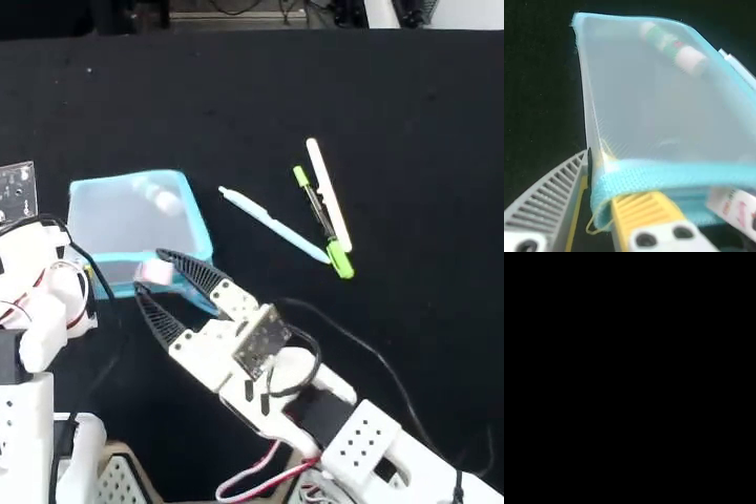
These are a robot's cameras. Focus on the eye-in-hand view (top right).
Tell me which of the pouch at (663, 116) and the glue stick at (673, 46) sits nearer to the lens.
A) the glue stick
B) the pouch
B
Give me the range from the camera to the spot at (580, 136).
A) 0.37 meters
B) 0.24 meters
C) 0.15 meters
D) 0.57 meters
B
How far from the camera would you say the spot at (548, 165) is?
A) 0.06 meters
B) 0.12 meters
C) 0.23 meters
C
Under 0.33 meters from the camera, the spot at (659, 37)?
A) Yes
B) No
A
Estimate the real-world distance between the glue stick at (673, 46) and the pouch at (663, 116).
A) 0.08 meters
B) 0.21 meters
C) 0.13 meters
A
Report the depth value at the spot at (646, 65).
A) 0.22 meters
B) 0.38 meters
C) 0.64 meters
A
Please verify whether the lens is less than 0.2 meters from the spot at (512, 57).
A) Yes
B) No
B
